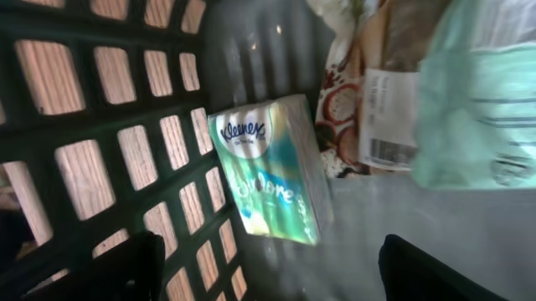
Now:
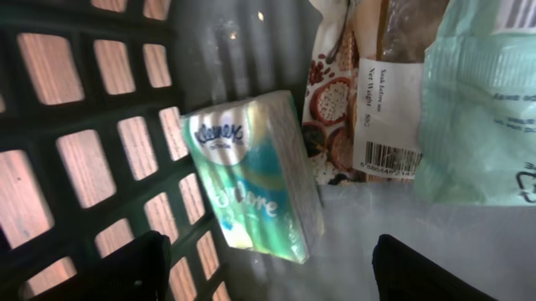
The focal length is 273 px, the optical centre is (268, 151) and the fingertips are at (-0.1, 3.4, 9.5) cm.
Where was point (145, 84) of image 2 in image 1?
[180, 88]
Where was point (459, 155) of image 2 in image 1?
[448, 149]
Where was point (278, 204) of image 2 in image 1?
[294, 192]
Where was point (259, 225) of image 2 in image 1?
[276, 211]
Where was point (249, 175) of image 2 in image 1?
[269, 167]
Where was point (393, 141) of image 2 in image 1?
[393, 138]
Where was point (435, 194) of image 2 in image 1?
[430, 181]
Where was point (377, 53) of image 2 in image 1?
[380, 64]
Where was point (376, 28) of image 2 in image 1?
[380, 44]
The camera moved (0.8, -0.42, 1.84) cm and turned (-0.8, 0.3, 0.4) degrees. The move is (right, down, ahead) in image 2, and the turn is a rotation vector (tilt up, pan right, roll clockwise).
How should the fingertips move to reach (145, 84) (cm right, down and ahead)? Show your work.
Same point in image 1: (180, 88)
Lens distortion: small
Without the rotation = (180, 88) rotated by (0.8, -0.3, -0.4) degrees = (178, 84)
Parallax in x = 178 − 145 = 33 px
Pixels from centre = 178 − 268 = -90 px
Depth = (focal length × move right − pixels from centre × move ahead) ÷ parallax = (273 × 0.8 − (-90) × 1.84) ÷ 33 = (218.4 − (-165.6)) ÷ 33 = 384 ÷ 33 = 11.6 cm
Right of the camera = (x − centre x) × depth ÷ focal length = (145 − 268) × 11.6 ÷ 273 = -5.2 cm
Down from the camera = (y − centre y) × depth ÷ focal length = (84 − 151) × 11.6 ÷ 273 = -2.8 cm
Offset = (right, down, depth) − fingertips = (-5.2, -2.8, 11.6) − (-0.1, 3.4, 9.5) = (-5.1, -6.2, 2.1) cm
Between the fingers? no
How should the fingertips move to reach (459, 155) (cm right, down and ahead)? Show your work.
Same point in image 1: (448, 149)
Lens distortion: small
Without the rotation = (448, 149) rotated by (0.8, -0.3, -0.4) degrees = (446, 144)
Parallax in x = 446 − 459 = -13 px
Pixels from centre = 446 − 268 = 178 px
Depth = (focal length × move right − pixels from centre × move ahead) ÷ parallax = (273 × 0.8 − 178 × 1.84) ÷ (-13) = (218.4 − 327.52) ÷ (-13) = -109.12 ÷ (-13) = 8.4 cm
Right of the camera = (x − centre x) × depth ÷ focal length = (459 − 268) × 8.4 ÷ 273 = 5.9 cm
Down from the camera = (y − centre y) × depth ÷ focal length = (155 − 151) × 8.4 ÷ 273 = 0.1 cm
Offset = (right, down, depth) − fingertips = (5.9, 0.1, 8.4) − (-0.1, 3.4, 9.5) = (6.0, -3.3, -1.1) cm
Between the fingers? no
